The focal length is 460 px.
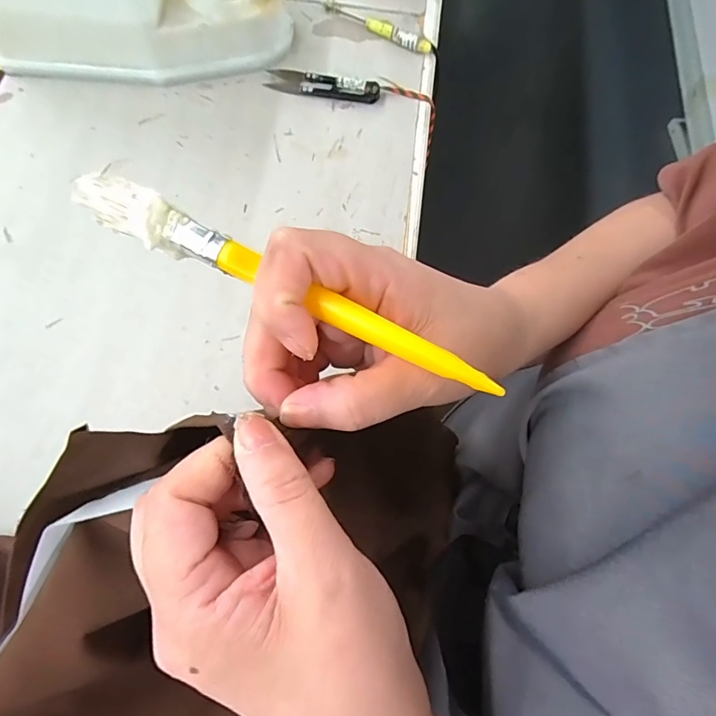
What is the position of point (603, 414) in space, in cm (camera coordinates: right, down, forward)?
(10.6, 2.5, 20.0)

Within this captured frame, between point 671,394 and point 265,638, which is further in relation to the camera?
point 671,394

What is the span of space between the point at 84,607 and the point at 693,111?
1867 millimetres

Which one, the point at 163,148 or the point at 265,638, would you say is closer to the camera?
the point at 265,638

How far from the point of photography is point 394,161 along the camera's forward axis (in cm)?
39.8

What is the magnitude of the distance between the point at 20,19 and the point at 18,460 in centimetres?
34.0

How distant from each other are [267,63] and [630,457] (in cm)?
43.5

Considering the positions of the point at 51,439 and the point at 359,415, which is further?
the point at 51,439

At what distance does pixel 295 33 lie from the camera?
17.21 inches

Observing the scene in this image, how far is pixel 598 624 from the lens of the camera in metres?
0.147

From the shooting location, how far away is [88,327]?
1.117 feet

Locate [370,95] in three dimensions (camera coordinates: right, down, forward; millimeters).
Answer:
(11, -233, 411)

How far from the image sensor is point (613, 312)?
23.1 cm

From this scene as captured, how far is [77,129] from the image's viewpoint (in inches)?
15.55

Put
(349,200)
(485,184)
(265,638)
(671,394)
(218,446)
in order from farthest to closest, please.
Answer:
(485,184) → (349,200) → (671,394) → (218,446) → (265,638)

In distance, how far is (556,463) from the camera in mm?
213

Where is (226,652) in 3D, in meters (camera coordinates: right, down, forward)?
(-0.038, 0.086, 0.135)

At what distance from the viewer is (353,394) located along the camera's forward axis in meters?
0.166

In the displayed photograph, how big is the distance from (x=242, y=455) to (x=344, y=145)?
32.9 centimetres

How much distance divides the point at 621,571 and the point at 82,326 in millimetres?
358

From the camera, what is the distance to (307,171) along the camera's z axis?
39.2 centimetres

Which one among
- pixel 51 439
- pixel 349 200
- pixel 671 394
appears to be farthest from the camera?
pixel 349 200

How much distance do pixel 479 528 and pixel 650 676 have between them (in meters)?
0.134
